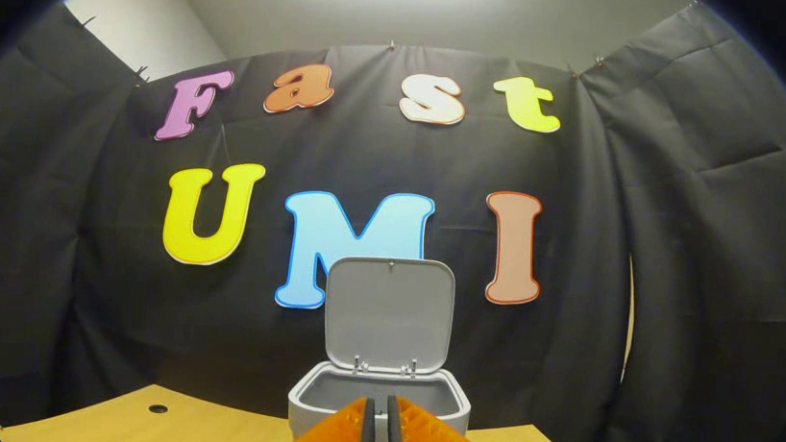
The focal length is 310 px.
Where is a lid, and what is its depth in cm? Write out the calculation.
Position in the image: (388, 293)
Edge pixels: (325, 312), (452, 318)
Apparent span = sqrt((452 - 325)^2 + (318 - 312)^2) = 127 px
Physical span ≈ 18.8 cm
Depth = focal length * physical span / apparent span = 310 * 18.8 / 127 = 45.9 cm
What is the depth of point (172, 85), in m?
0.725
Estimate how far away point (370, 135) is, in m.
0.710
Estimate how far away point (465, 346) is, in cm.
67.5
